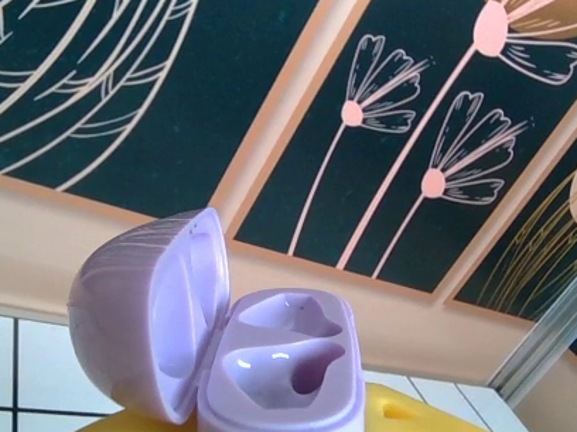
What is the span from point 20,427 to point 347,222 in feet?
1.199

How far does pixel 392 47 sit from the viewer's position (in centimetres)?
51.5

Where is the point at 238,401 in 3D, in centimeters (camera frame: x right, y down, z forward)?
(-0.6, 2.1, 6.4)

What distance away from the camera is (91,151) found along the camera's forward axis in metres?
0.461

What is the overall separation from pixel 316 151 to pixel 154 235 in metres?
0.474

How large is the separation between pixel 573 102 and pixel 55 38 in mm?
551

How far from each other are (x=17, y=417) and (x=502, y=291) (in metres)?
0.636

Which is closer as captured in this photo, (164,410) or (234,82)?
(164,410)

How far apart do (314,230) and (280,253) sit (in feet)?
0.143

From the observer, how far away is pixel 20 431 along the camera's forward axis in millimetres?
391

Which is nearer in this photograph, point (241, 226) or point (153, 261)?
point (153, 261)

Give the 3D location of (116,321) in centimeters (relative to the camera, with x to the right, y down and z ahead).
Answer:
(-2.0, 1.2, 6.4)

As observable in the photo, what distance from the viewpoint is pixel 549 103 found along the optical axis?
24.77 inches

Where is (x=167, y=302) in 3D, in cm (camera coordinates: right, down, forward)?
(-1.6, 1.1, 7.2)

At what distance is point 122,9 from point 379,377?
0.524 metres

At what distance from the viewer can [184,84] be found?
46.0cm

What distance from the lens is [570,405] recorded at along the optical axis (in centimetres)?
84.1

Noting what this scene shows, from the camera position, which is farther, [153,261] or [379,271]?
[379,271]

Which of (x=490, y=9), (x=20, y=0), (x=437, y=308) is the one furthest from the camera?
(x=437, y=308)

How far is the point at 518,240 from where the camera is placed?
744mm

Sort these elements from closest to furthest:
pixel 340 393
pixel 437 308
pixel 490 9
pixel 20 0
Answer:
pixel 340 393 < pixel 20 0 < pixel 490 9 < pixel 437 308

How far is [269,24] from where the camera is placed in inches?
18.11

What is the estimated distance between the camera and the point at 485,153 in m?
0.634
